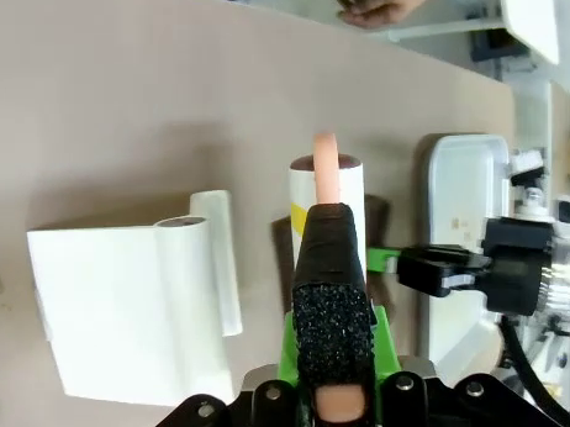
Query: When you look at this picture and think about how far things are from the camera, which would you say is nearer, pixel (169, 274) or pixel (226, 89)?
a. pixel (226, 89)
b. pixel (169, 274)
Result: b
Query: depth from camera for pixel (227, 283)
a. 27.5 centimetres
b. 14.4 centimetres
Result: a
Query: Let me check the distance from pixel (407, 111) to pixel (169, 274).
a. 39.0 centimetres
b. 25.9 centimetres
Result: a
Query: I need to know which of pixel (117, 397) and pixel (407, 111) is farther from the camera.
a. pixel (117, 397)
b. pixel (407, 111)
Result: b
Query: Determine whether pixel (103, 396) is located at a distance greater than 40 centimetres from the camera.
a. No
b. Yes
Result: a
